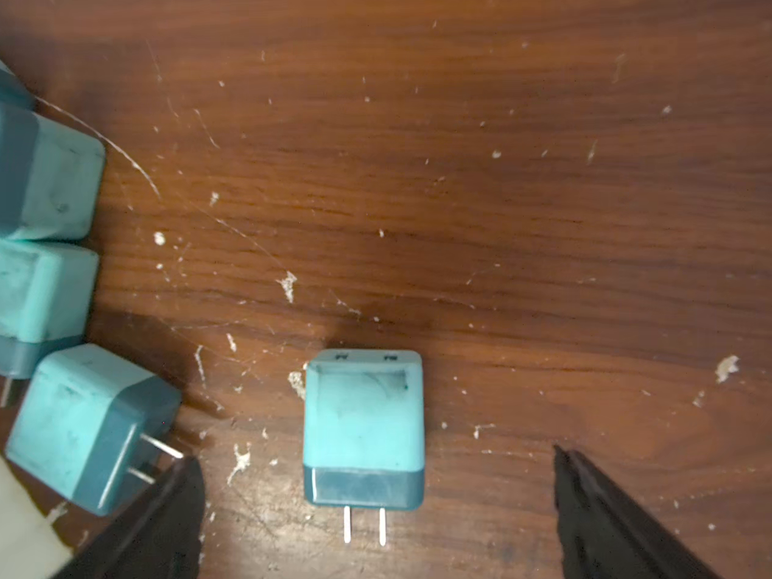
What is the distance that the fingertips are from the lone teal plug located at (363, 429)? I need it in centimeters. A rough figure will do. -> 4 centimeters
